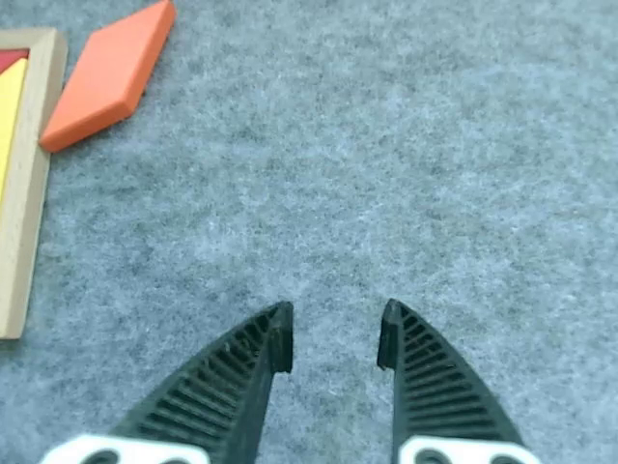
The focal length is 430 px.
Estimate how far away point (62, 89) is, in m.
0.176
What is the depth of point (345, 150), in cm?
16.1
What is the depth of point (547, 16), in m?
0.172
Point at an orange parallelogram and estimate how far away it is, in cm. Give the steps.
Position in the image: (109, 72)
Edge pixels: (77, 61), (142, 93)
Apparent size = √((142 - 77)² + (93 - 61)²) = 72 px
Actual size ≈ 2.8 cm
Depth = focal length · actual size / apparent size = 430 · 2.8 / 72 = 16.7 cm
